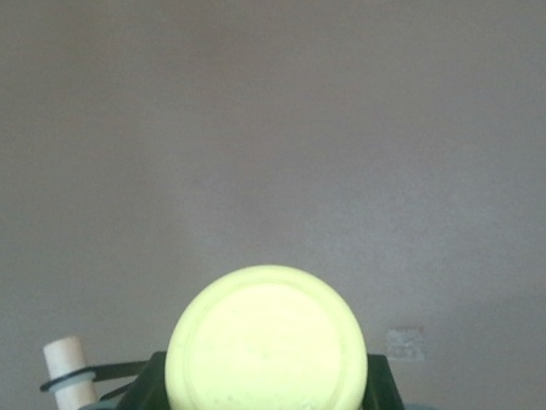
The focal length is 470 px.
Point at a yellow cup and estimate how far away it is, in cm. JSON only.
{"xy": [266, 378], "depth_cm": 11.7}
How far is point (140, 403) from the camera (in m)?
0.127
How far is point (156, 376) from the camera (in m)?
0.143
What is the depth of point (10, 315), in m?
0.363
